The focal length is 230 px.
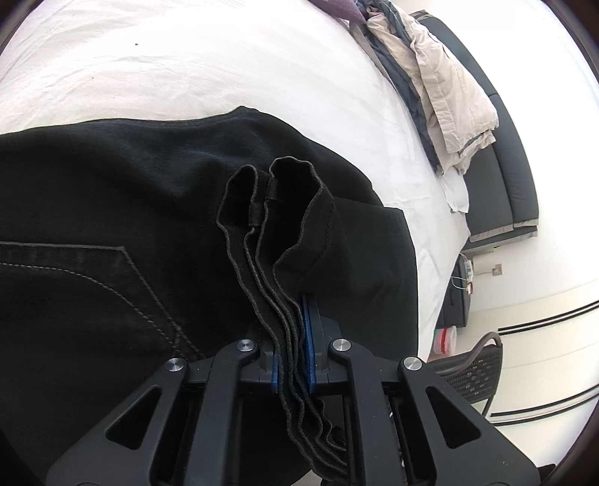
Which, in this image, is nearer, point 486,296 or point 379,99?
point 379,99

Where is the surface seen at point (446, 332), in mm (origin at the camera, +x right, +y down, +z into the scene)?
(914, 555, 1081)

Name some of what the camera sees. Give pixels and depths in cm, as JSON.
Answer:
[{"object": "black pants", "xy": [112, 209], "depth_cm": 9.3}, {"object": "bed", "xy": [186, 64], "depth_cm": 15.1}]

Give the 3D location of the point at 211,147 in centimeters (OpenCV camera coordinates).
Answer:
(-5.5, -6.2, 13.8)

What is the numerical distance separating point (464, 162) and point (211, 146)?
135.8 centimetres

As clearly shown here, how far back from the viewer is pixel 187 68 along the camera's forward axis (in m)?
0.150

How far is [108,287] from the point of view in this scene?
0.085 metres

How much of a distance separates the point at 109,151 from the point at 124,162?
0.037 feet

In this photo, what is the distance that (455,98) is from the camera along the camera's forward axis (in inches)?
27.35

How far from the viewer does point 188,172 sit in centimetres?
11.9

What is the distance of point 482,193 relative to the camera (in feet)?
3.974

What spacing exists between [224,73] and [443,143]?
1.052 meters

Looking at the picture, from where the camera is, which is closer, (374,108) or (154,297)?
(154,297)

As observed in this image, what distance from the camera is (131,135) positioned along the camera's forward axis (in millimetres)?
100

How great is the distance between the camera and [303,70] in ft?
0.986

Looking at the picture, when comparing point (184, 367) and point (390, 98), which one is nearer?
point (184, 367)

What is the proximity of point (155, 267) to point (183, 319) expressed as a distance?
3.2cm

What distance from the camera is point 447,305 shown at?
4.156ft
